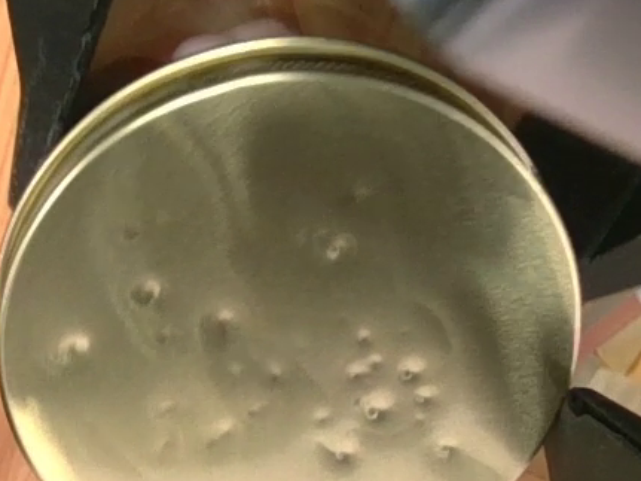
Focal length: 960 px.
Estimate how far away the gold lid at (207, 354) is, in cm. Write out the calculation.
True span ≈ 7.9 cm
Endpoints: (25, 453), (535, 179)
Apparent span = √((535 - 25)² + (453 - 179)²) = 579 px
Distance = focal length · true span / apparent span = 960 · 7.9 / 579 = 13.1 cm
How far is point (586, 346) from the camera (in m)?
0.20
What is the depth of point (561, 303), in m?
0.14
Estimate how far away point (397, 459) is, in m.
0.14
